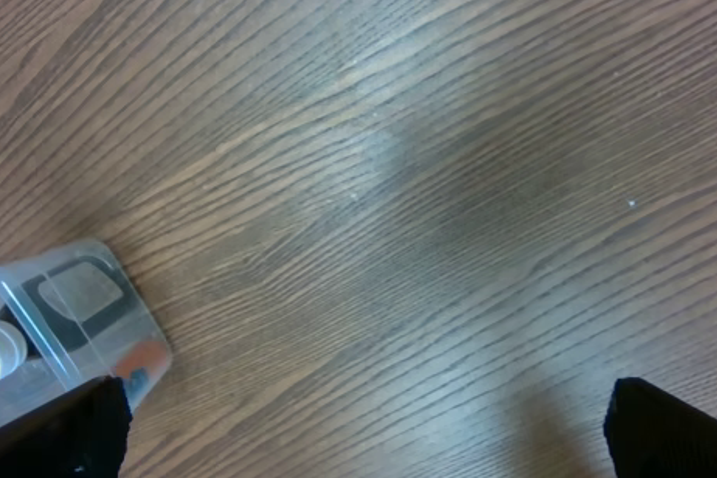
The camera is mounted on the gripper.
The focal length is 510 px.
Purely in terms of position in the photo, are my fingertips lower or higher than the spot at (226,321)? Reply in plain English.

The fingertips are lower in the photo.

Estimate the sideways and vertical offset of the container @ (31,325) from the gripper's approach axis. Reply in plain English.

You'd move 17.5 cm to the left and 8.8 cm down.

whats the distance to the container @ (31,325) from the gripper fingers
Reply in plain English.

24.3 cm from the fingertips.

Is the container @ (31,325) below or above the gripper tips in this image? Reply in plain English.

The container @ (31,325) appears above the gripper tips in the image.

